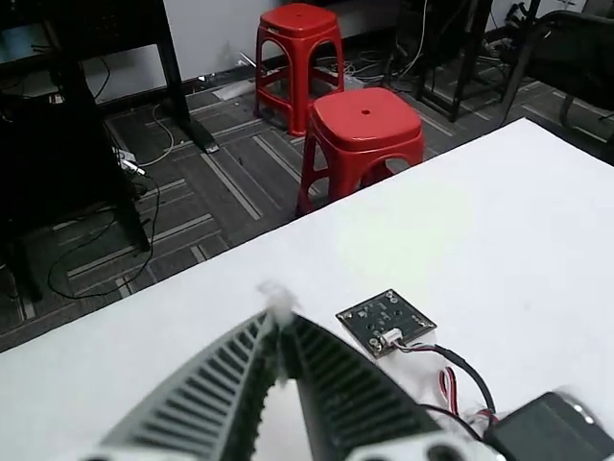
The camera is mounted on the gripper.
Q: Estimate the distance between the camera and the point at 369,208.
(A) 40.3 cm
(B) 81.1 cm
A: A
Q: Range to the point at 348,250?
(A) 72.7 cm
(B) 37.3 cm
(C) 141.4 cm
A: B
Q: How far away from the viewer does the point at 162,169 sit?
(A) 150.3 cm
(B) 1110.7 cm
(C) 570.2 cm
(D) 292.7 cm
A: A
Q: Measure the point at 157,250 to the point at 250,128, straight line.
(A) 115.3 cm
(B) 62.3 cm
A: B
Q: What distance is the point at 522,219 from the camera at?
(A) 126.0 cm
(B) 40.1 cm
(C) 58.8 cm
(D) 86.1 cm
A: B
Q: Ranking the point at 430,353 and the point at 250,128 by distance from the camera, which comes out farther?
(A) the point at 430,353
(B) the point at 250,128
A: B
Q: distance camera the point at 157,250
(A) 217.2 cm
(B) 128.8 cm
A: B
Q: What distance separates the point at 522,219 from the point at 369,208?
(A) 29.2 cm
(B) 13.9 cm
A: B
